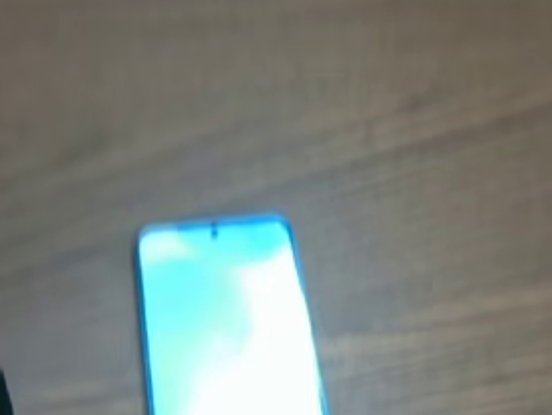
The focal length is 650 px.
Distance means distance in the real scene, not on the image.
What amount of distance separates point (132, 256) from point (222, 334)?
0.057m

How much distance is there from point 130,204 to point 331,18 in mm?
167

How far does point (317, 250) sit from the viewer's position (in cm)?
32.4

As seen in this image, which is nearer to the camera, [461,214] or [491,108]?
[461,214]

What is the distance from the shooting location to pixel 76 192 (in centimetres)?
31.5

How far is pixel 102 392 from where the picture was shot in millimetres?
282

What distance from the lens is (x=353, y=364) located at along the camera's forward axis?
305 millimetres

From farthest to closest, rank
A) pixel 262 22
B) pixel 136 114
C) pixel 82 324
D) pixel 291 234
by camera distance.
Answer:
1. pixel 262 22
2. pixel 136 114
3. pixel 291 234
4. pixel 82 324

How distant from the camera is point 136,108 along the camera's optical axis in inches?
13.31

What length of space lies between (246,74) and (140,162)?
0.079 meters

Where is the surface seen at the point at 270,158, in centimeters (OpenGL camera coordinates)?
(-0.3, 2.6, -34.0)

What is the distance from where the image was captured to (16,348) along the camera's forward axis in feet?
0.929

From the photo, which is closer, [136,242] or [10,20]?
[136,242]

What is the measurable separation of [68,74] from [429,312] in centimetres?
22.1

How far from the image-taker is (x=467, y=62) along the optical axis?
390mm

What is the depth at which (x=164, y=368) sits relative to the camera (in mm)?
283

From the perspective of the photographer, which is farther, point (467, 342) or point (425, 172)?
point (425, 172)

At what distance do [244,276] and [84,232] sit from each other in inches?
3.05

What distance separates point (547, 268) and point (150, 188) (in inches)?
8.36

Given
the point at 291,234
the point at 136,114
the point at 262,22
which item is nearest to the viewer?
the point at 291,234

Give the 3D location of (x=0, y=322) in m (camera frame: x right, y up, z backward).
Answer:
(-0.118, -0.049, -0.286)

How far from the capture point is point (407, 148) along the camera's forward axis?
0.357 metres

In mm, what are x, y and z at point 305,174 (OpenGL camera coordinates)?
(16, 17, -340)
